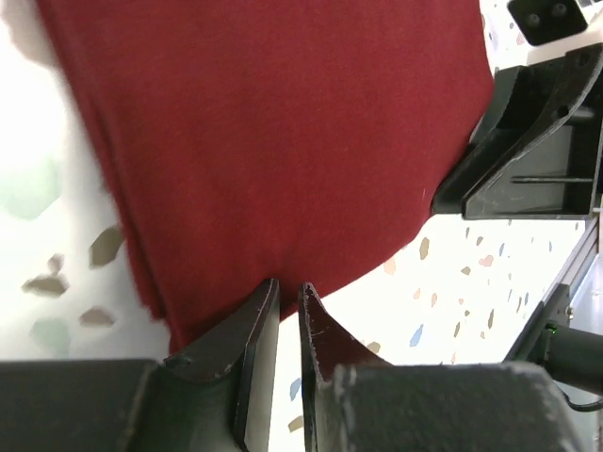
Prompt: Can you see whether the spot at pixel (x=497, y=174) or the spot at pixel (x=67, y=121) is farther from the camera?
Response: spot at pixel (x=497, y=174)

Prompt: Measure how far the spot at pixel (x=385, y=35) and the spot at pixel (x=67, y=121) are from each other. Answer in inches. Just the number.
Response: 6.0

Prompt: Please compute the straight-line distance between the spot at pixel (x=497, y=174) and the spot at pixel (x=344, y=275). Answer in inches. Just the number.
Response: 4.2

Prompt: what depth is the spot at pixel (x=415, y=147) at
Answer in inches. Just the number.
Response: 8.3

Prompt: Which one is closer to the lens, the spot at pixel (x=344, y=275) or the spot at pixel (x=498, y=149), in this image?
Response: spot at pixel (x=344, y=275)

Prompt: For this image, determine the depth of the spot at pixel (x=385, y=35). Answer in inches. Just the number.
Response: 7.3

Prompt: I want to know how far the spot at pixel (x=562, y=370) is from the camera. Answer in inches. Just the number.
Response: 15.5

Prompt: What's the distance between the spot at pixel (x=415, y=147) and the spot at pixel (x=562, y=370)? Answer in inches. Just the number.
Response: 13.6

